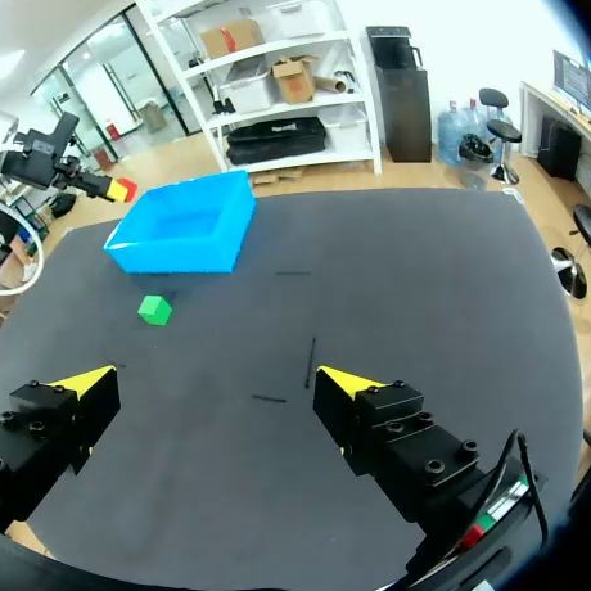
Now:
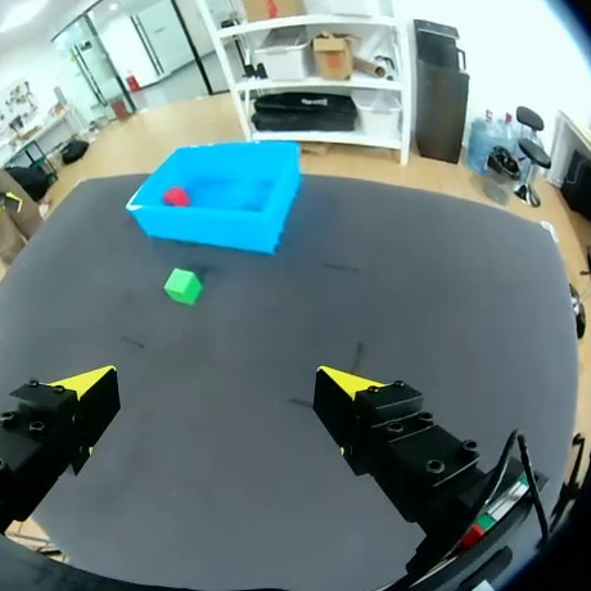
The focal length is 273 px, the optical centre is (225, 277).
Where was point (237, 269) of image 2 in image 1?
[202, 289]
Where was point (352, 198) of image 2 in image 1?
[305, 209]
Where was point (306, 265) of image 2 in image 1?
[263, 276]
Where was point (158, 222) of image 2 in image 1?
[131, 258]
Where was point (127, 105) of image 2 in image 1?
[110, 155]
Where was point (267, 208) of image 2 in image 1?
[216, 230]
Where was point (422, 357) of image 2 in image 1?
[383, 342]
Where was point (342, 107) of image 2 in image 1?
[310, 128]
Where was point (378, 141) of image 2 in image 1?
[350, 156]
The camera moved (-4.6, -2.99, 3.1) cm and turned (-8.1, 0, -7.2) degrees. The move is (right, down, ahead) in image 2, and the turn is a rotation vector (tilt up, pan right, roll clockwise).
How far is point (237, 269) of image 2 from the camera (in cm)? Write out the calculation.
Match in image 1: (202, 289)
Lens distortion: small
Corrected for the turn = (202, 289) rotated by (8.1, 0, 7.2) degrees = (203, 247)
Parallax in x = 203 − 237 = -34 px
Pixels from centre = 203 − 225 = -22 px
Depth = (focal length × move right − pixels from centre × move ahead) ÷ parallax = (273 × (-4.6) − (-22) × 3.1) ÷ (-34) = (-1255.8 − (-68.2)) ÷ (-34) = -1187.6 ÷ (-34) = 34.9 cm
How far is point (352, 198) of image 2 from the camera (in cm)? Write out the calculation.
Match in image 1: (305, 209)
Lens distortion: too large to triangulate
Depth by eye ≈ 36.2 cm
